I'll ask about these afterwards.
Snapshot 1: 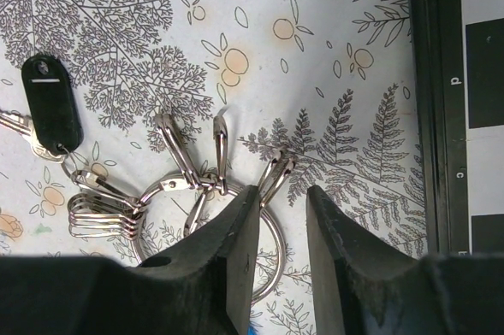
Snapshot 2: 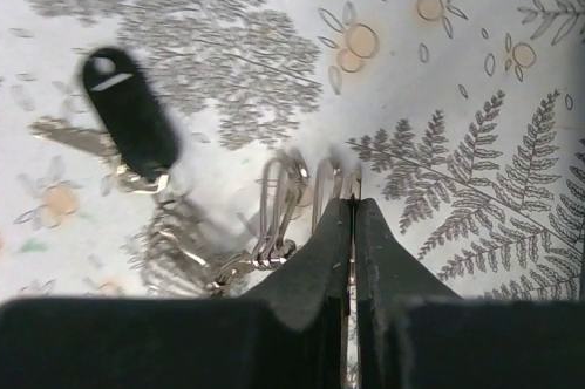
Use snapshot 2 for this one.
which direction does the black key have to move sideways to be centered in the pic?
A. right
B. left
A
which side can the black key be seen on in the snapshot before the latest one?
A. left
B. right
A
